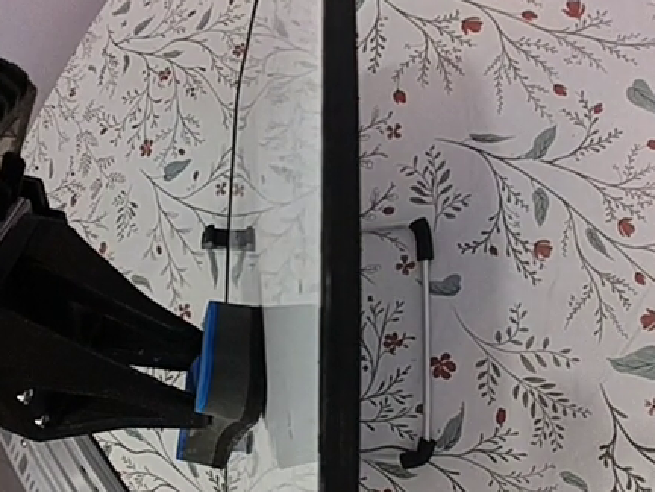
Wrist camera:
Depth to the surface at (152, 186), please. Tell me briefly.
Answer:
Approximately 0.447 m.
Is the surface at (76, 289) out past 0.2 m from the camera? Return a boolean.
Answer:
False
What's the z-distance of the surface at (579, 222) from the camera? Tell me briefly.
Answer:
I'd estimate 0.283 m.
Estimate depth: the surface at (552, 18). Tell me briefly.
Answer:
It's 0.307 m away.
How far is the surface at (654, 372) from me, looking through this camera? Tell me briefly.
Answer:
0.248 m.
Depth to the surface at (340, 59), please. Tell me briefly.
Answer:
It's about 0.085 m away.
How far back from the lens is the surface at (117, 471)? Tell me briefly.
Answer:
It's roughly 0.419 m from the lens.
